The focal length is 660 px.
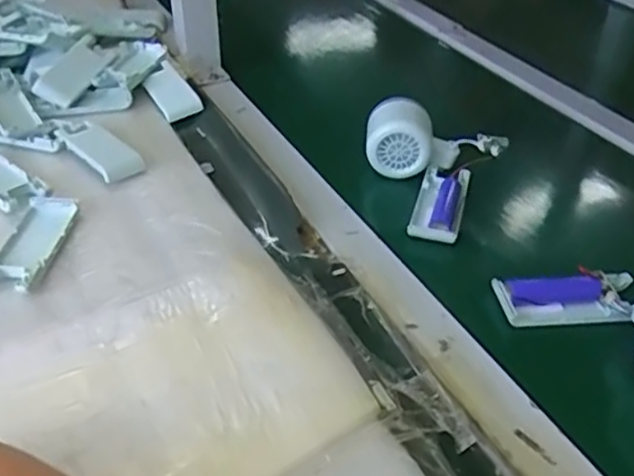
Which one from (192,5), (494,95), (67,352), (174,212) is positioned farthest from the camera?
(494,95)

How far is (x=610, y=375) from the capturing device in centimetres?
44.8

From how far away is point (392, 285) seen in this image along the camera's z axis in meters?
0.476

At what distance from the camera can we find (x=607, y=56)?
1.055 m

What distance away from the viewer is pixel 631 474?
423mm

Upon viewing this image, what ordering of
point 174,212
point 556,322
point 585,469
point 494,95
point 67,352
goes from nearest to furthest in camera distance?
1. point 585,469
2. point 67,352
3. point 556,322
4. point 174,212
5. point 494,95

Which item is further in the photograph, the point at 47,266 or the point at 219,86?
the point at 219,86

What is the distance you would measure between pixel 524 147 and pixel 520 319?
124.3cm

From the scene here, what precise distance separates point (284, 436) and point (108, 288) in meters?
0.170

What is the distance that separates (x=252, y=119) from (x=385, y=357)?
1.039ft

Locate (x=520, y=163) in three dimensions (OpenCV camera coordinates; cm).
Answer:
(51.0, -18.7, 163.8)

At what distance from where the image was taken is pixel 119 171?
0.566m

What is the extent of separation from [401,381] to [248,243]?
15.8cm

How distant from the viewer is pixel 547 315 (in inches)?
17.77

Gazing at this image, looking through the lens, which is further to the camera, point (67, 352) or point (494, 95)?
point (494, 95)

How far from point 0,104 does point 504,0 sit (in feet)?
3.133

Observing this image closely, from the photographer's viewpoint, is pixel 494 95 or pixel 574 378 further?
pixel 494 95

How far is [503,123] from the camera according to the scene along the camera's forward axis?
5.323 feet

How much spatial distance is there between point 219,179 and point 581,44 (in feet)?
2.553

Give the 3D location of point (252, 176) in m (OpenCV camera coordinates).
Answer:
(-0.057, -0.054, 0.575)

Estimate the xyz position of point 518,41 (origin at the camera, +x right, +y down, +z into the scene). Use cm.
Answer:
(37.5, -36.5, 121.5)

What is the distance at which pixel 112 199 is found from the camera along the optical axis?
0.545m

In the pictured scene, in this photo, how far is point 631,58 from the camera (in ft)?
3.380
